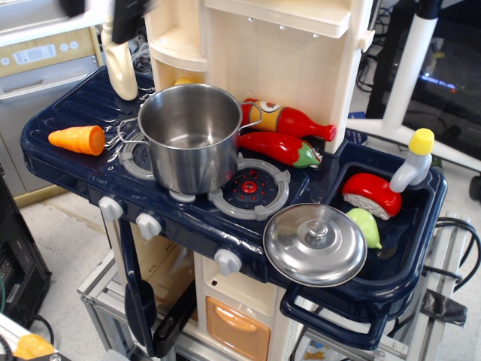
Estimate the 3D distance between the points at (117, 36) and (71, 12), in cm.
5.5
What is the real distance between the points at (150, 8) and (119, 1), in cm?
2.4
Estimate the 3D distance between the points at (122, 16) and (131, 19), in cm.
2.0
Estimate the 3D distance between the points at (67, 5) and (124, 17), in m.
0.063
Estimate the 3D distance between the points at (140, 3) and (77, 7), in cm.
7.6
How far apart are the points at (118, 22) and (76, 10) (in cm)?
5.9
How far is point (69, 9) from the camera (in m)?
0.384
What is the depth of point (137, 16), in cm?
37.7
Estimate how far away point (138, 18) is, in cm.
37.7
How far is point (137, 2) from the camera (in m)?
0.352
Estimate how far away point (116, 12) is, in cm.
35.4
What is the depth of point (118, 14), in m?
0.355
